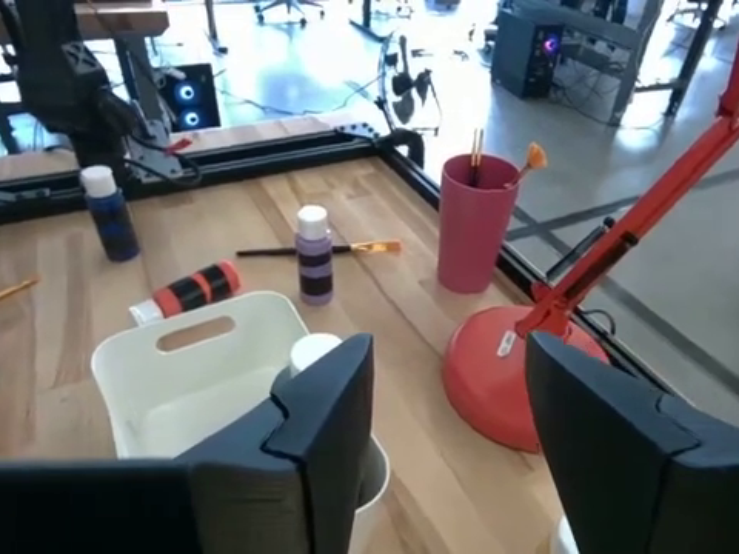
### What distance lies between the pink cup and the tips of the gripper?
0.370 m.

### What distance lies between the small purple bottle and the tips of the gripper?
0.367 m.

